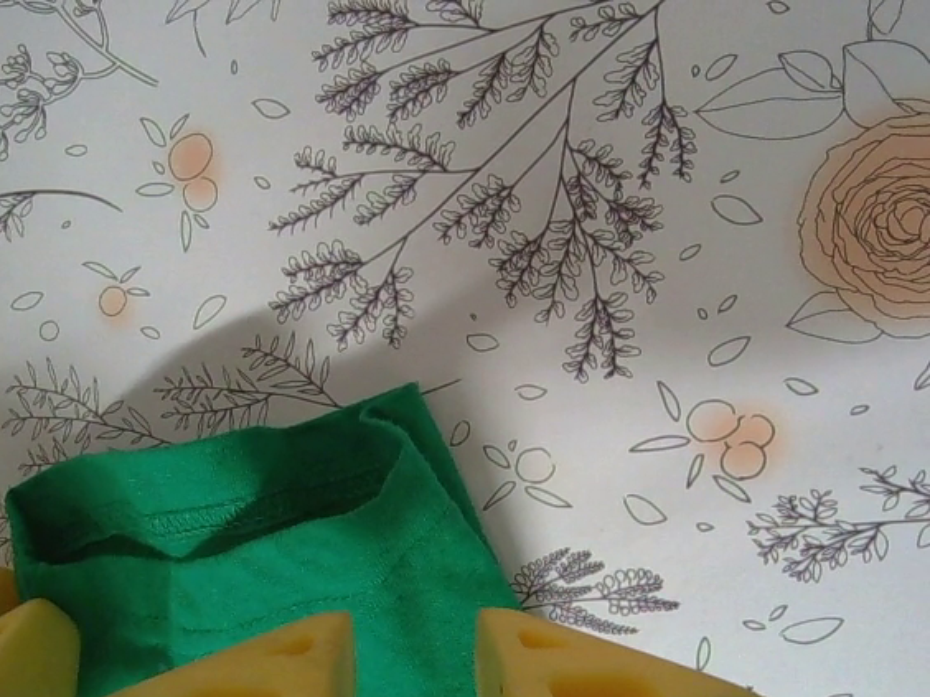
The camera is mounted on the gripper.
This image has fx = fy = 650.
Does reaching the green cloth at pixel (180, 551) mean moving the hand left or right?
Left
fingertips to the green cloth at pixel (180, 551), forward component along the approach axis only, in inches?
Roughly 2.1 in
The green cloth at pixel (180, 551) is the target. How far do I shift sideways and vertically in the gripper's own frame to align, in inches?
Left by 2.1 in, down by 1.0 in
